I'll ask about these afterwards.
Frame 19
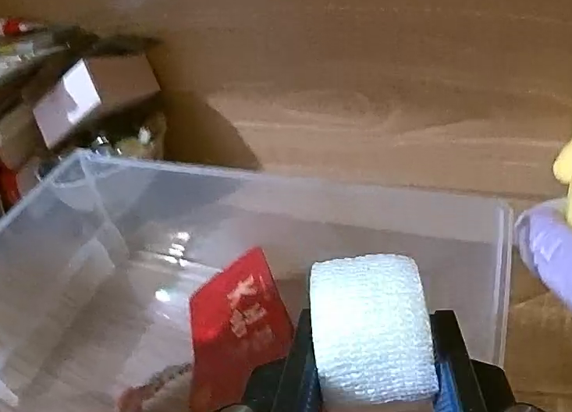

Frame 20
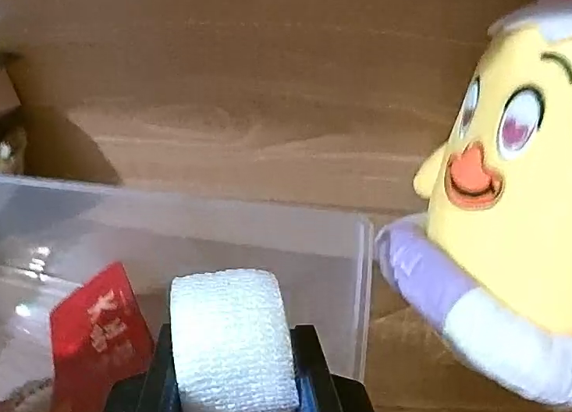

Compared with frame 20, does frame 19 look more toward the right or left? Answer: left
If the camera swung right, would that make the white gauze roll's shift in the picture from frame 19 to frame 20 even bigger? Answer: yes
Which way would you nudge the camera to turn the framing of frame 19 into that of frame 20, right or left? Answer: right
